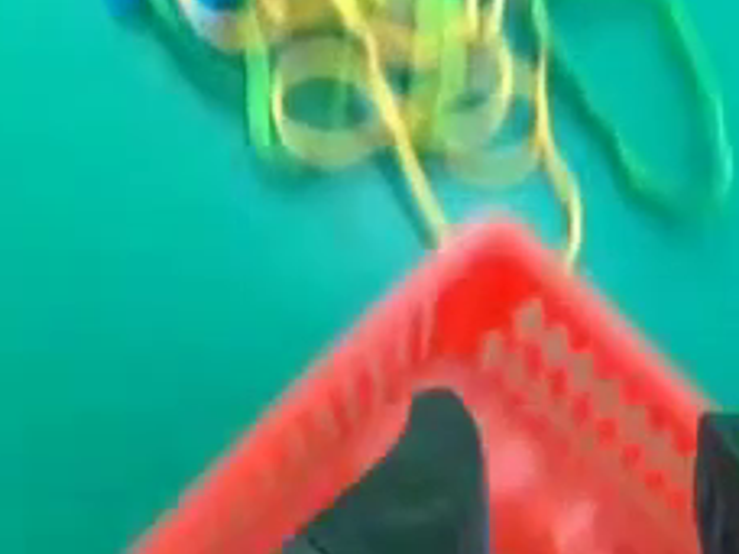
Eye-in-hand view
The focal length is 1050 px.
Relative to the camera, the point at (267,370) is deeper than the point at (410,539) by 16 cm.
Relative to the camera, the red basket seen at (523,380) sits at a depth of 23 cm.
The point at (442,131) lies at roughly 24 cm from the camera.
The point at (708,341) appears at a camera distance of 25 cm.
